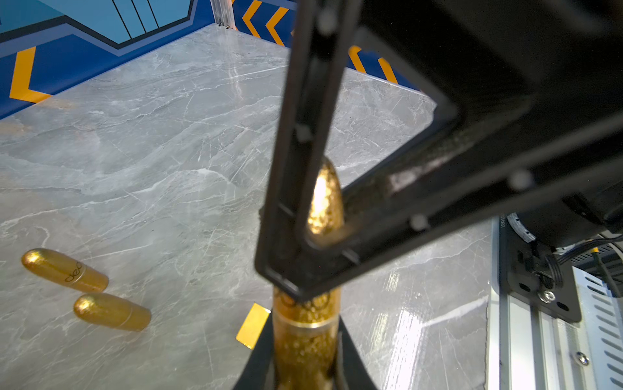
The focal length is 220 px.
[request] Depth-wise, the spot at (184, 298) or the spot at (479, 249): which comes first?
[reply] spot at (184, 298)
[request] How far is the spot at (118, 358) from where the picture was taken? Use centimetres. Leave out the unit.
[reply] 18.8
[request] Quick sanity check: the spot at (168, 195) more than 10 centimetres out from the camera?
[reply] Yes
[request] How far is the spot at (258, 118) from where the picture was taken? Use centimetres. Leave out the unit.
[reply] 37.7
[request] For this image, determine the depth of the spot at (464, 358). Use centimetres. Leave out the unit.
[reply] 20.2
[request] How far back from the lens is the spot at (521, 245)? Use centimetres. Leave out the unit.
[reply] 26.2
[request] Measure the spot at (521, 245) to the spot at (258, 118), straight line. Use centimetres. Leave out the unit.
[reply] 40.0
